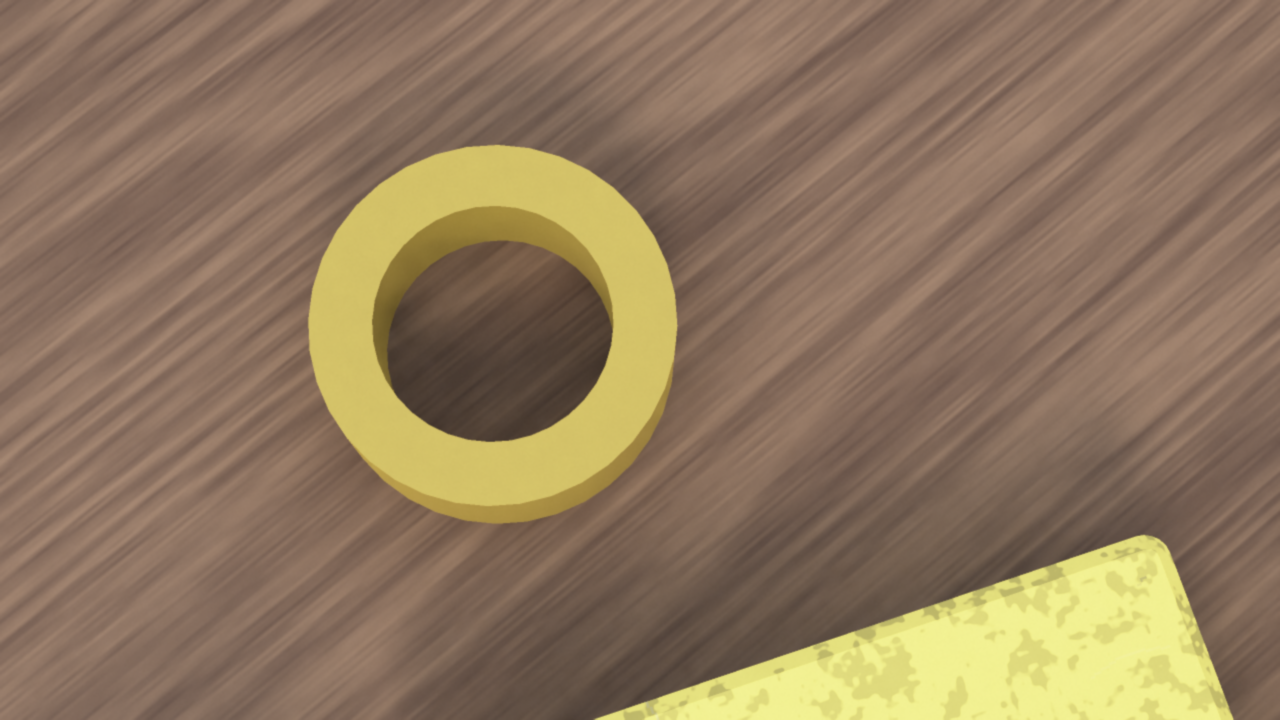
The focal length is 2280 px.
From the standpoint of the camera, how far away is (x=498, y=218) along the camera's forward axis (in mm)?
312

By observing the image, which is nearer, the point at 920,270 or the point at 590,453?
the point at 590,453

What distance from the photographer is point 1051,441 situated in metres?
0.319

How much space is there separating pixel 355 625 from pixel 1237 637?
0.398 ft

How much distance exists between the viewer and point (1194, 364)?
12.64 inches

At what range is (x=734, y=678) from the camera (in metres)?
0.287

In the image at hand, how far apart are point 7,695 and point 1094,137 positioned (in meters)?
0.171

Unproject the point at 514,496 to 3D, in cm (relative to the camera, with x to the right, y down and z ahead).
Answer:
(-1.6, 1.8, 29.8)

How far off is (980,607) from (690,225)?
0.072 meters

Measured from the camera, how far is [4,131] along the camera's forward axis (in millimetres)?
327

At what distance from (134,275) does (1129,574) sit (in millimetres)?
143

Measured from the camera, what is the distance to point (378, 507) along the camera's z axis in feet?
1.040

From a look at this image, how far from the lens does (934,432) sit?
319 mm

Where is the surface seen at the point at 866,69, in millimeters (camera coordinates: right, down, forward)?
(33, -42, 329)

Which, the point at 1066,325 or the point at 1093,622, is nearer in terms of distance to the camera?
the point at 1093,622

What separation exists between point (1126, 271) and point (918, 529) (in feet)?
0.156

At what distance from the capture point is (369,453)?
0.981 ft

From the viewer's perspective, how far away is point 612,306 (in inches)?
11.93

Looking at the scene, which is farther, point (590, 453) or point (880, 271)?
point (880, 271)

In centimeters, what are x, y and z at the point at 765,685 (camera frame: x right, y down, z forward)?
(1.6, 4.1, 28.5)
